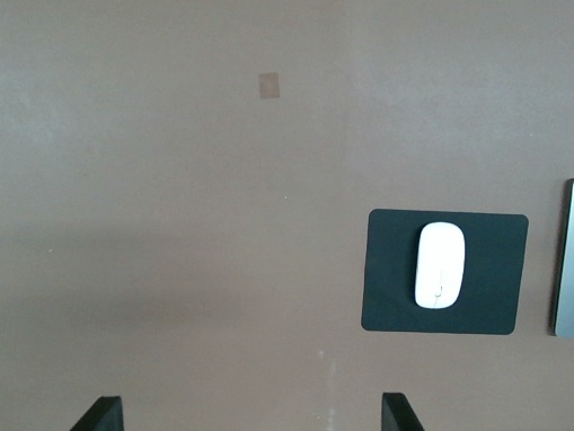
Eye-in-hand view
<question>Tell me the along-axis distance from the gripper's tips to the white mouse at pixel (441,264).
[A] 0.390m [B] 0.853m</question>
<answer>[A] 0.390m</answer>
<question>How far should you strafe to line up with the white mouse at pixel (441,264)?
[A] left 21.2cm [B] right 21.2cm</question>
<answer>[B] right 21.2cm</answer>
